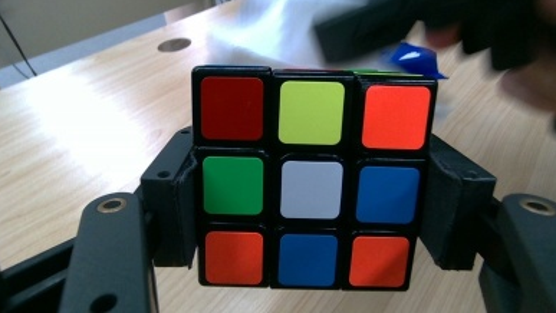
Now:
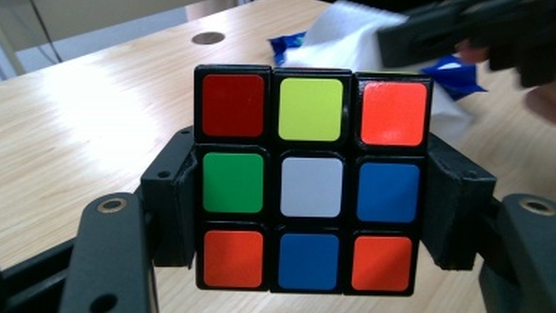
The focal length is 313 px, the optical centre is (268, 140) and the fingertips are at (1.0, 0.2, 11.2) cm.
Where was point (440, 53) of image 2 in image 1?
[387, 43]
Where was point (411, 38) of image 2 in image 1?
[354, 29]
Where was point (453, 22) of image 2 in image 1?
[398, 8]
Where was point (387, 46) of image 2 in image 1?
[325, 42]
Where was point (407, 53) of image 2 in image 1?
[351, 46]
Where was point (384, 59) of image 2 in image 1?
[326, 54]
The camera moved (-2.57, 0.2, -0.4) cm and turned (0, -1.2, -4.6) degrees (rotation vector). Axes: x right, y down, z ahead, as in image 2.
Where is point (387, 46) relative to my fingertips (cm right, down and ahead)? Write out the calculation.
Same point in image 1: (325, 42)
Lens distortion: small
Without the rotation = (325, 42) rotated by (0, 1.2, 4.6) degrees = (340, 47)
Shift in x = 340 − 387 = -47 px
Pixels from centre = 340 − 268 = 72 px
Depth = (focal length × move right − pixels from centre × move ahead) / shift = (313 × (-2.57) − 72 × (-0.4)) / (-47) = (-804.41 − (-28.8)) / (-47) = -775.61 / (-47) = 16.5 cm
Right of the camera = (x − centre x) × depth / focal length = (387 − 268) × 16.5 / 313 = 6.3 cm
Down from the camera = (y − centre y) × depth / focal length = (46 − 140) × 16.5 / 313 = -5.0 cm
From the fingertips = (right, down, depth) − fingertips = (6.3, -5.0, 16.5) − (1.0, 0.2, 11.2) = (5.3, -5.2, 5.3) cm
Between the fingers? no
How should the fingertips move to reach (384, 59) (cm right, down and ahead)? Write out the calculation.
Same point in image 1: (326, 54)
Lens distortion: small
Without the rotation = (326, 54) rotated by (0, 1.2, 4.6) degrees = (340, 59)
Shift in x = 340 − 384 = -44 px
Pixels from centre = 340 − 268 = 72 px
Depth = (focal length × move right − pixels from centre × move ahead) / shift = (313 × (-2.57) − 72 × (-0.4)) / (-44) = (-804.41 − (-28.8)) / (-44) = -775.61 / (-44) = 17.6 cm
Right of the camera = (x − centre x) × depth / focal length = (384 − 268) × 17.6 / 313 = 6.5 cm
Down from the camera = (y − centre y) × depth / focal length = (59 − 140) × 17.6 / 313 = -4.6 cm
From the fingertips = (right, down, depth) − fingertips = (6.5, -4.6, 17.6) − (1.0, 0.2, 11.2) = (5.5, -4.8, 6.4) cm
Between the fingers? no
